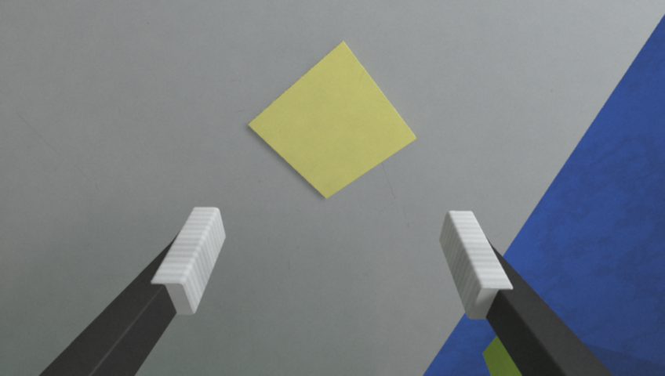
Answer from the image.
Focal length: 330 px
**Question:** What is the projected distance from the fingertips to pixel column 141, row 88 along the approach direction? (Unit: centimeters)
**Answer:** 8.9 centimeters

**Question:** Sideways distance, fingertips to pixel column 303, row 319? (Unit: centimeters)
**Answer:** 3.0 centimeters to the left

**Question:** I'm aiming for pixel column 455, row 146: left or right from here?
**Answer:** right

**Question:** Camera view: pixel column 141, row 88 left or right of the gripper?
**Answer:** left

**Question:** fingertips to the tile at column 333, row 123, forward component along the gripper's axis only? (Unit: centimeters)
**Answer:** 8.9 centimeters

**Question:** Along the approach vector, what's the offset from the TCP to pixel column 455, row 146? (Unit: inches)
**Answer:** 3.7 inches

